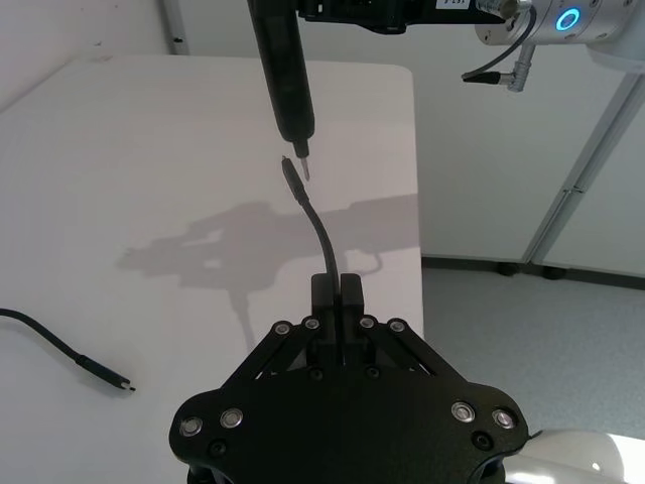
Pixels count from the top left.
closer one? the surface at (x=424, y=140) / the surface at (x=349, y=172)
surface at (x=349, y=172)

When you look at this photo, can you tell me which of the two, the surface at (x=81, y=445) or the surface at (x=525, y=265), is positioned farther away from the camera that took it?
surface at (x=525, y=265)

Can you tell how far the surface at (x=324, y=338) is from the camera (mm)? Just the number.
150

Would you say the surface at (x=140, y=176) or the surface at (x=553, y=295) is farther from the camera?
surface at (x=553, y=295)

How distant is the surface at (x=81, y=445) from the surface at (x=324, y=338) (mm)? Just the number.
188

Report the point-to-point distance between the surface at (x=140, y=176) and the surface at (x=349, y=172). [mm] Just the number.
213

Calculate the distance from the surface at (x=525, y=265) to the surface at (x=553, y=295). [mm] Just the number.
154

